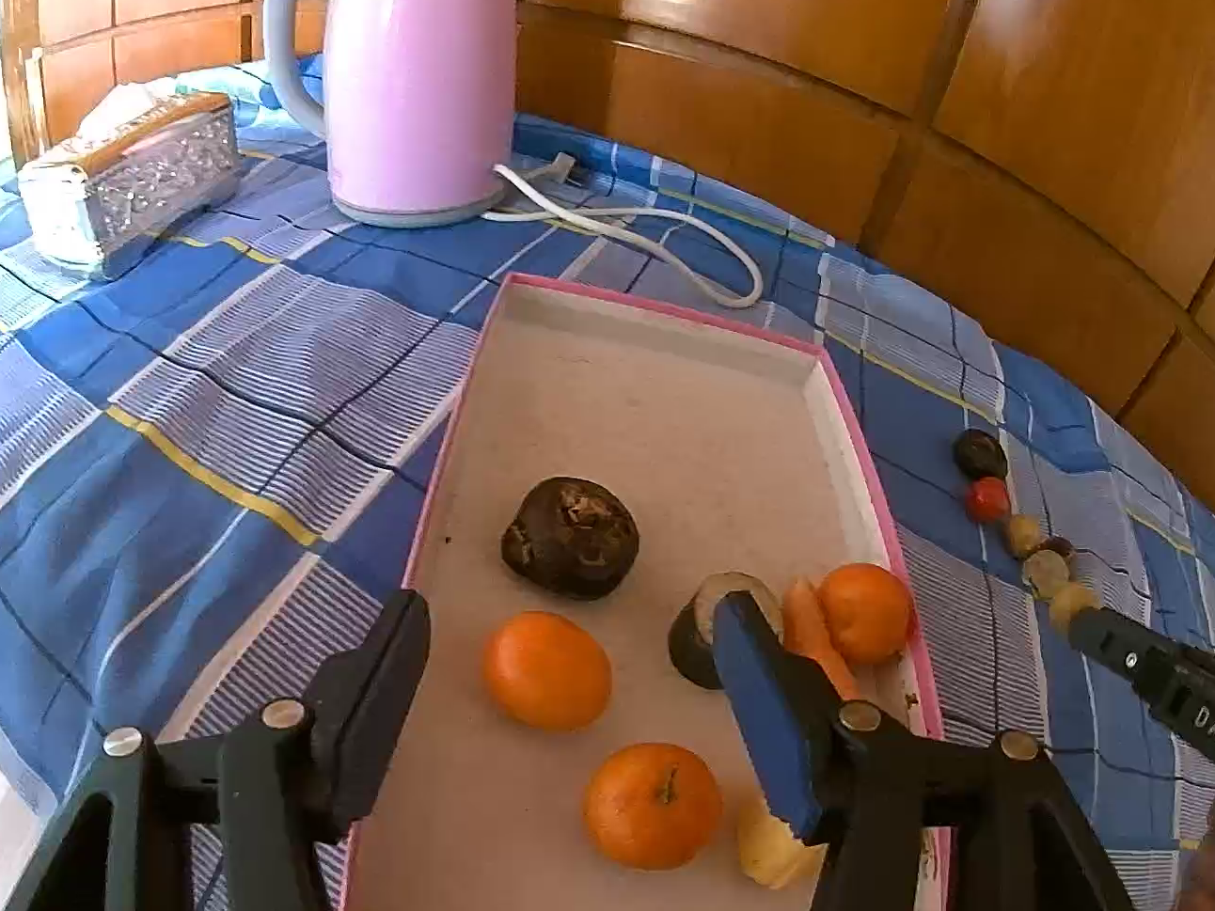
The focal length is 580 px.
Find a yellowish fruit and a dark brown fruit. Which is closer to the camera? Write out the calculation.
Yellowish fruit: pixel (769, 851), depth ≈ 12.9 cm
Dark brown fruit: pixel (571, 537), depth ≈ 19.6 cm
Depths: 12.9 < 19.6
Closer to the camera: yellowish fruit
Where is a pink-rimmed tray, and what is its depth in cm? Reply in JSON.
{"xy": [722, 431], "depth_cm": 28.6}
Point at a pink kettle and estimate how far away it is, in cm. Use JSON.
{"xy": [419, 49], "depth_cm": 30.3}
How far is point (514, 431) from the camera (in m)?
0.260
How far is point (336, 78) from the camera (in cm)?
31.8
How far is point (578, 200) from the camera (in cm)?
46.2
